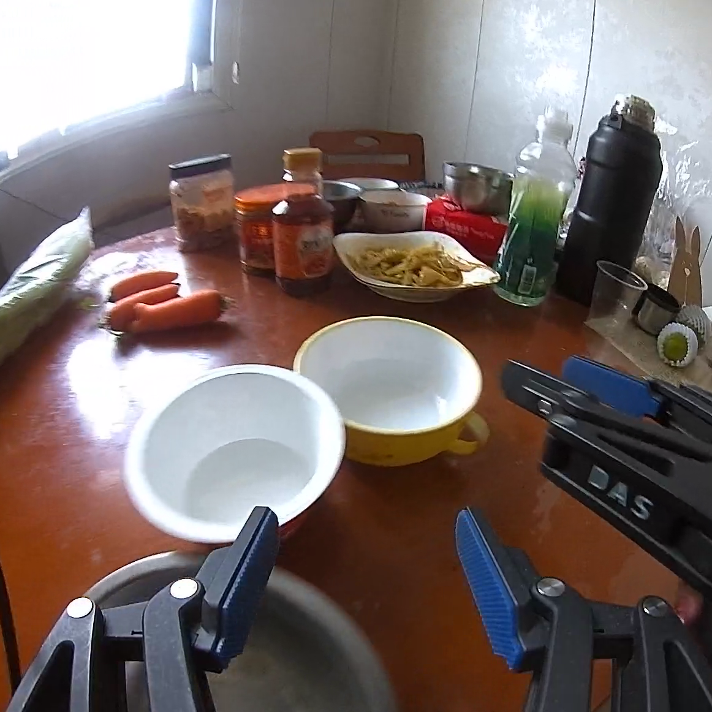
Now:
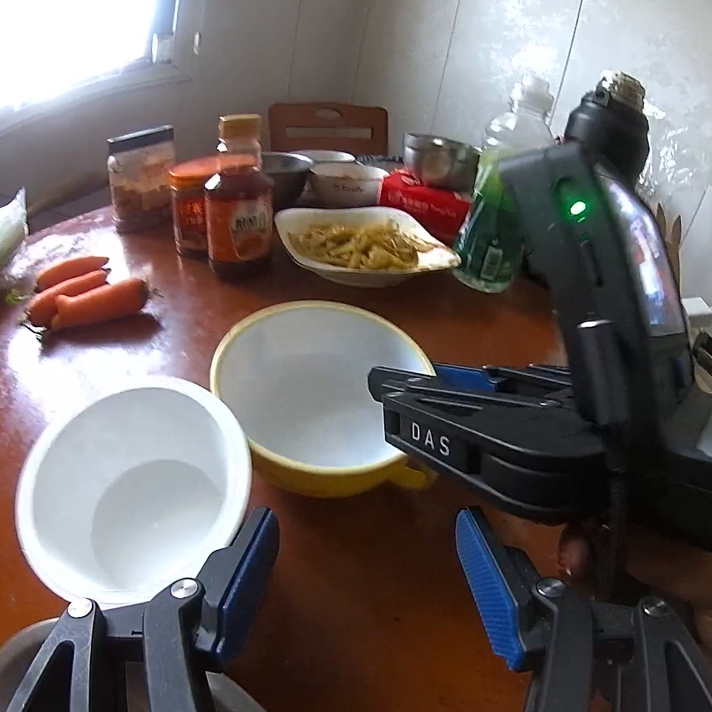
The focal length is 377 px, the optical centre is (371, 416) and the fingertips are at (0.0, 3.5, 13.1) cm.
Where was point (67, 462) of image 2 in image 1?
[172, 433]
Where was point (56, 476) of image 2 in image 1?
[162, 444]
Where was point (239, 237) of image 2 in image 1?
[305, 257]
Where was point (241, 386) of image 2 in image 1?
[322, 381]
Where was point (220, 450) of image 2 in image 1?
[315, 421]
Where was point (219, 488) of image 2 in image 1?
[308, 459]
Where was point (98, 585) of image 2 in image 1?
[206, 535]
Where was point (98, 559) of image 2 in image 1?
[196, 519]
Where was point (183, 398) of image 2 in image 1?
[280, 381]
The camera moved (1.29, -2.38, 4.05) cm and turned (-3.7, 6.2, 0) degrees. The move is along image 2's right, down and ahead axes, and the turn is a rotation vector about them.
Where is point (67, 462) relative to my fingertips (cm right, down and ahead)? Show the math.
Match in image 1: (172, 433)
Lens distortion: too large to triangulate
Estimated depth ≈ 12.9 cm
Right of the camera ≈ -13.8 cm
Down from the camera ≈ 2.1 cm
From the fingertips = (right, down, depth) - fingertips = (-13.8, 2.1, 12.9) - (0.0, 3.5, 13.1) = (-13.8, -1.4, -0.2) cm
Between the fingers? no
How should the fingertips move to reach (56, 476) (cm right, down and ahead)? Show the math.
Match in image 1: (162, 444)
Lens distortion: too large to triangulate
Estimated depth ≈ 12.2 cm
Right of the camera ≈ -13.9 cm
Down from the camera ≈ 2.7 cm
From the fingertips = (right, down, depth) - fingertips = (-13.9, 2.7, 12.2) - (0.0, 3.5, 13.1) = (-13.9, -0.8, -0.9) cm
Between the fingers? no
